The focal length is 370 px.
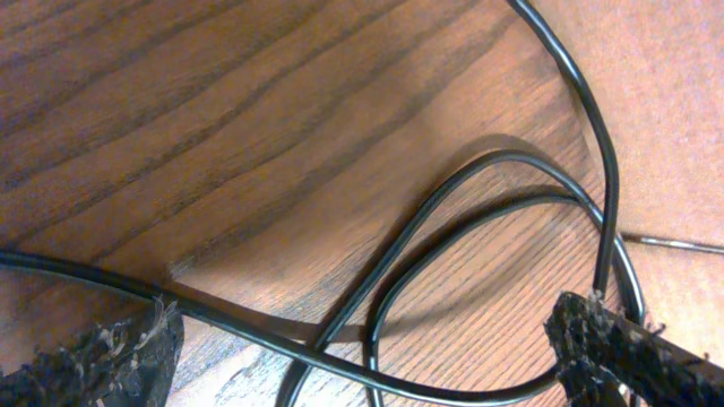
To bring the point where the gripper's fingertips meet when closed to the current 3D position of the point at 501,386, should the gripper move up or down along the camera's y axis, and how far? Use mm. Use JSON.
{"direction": "down", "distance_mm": 40}

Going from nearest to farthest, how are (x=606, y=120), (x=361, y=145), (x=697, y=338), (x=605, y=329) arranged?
(x=605, y=329)
(x=361, y=145)
(x=606, y=120)
(x=697, y=338)

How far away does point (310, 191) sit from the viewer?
0.370 feet

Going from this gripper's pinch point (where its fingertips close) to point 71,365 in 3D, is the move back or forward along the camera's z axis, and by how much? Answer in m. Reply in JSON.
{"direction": "back", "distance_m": 0.033}

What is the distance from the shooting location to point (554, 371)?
0.514ft

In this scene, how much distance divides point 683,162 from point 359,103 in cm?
12.4

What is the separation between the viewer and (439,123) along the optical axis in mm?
130

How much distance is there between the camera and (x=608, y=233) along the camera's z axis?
0.16 m

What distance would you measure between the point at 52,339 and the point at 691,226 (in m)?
0.22

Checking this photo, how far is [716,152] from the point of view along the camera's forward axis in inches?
4.95

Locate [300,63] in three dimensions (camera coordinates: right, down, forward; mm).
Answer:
(-17, -41, 110)

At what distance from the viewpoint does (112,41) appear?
9.1 cm

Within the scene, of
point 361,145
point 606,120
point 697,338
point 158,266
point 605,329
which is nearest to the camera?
point 605,329

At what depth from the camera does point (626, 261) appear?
0.17 metres

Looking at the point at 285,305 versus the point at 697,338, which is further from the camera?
the point at 697,338

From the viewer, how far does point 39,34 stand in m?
0.09

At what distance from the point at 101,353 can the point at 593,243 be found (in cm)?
18.3

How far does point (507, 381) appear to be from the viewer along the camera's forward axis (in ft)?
0.49

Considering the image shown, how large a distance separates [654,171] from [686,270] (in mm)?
50

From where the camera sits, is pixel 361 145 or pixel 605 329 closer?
pixel 605 329

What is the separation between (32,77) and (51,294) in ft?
0.17

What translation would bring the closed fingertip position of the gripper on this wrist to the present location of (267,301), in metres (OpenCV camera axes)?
(-0.027, -0.005, 0.014)

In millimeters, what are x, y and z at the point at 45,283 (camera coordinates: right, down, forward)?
(-76, 20, 88)

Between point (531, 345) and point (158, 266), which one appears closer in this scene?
point (158, 266)

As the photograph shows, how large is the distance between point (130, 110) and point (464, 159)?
10.6cm

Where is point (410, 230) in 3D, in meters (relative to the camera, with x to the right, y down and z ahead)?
(0.018, 0.010, 0.125)

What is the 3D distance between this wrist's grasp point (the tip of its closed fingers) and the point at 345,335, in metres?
0.03
